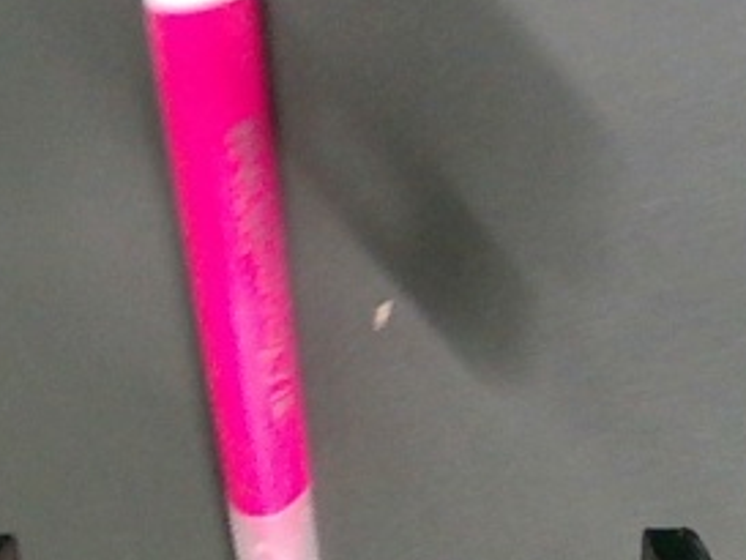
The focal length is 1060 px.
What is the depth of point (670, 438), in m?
0.18
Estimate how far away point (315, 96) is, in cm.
16.2
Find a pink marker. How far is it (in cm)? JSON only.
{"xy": [236, 312], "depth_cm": 16.4}
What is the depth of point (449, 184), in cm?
16.6
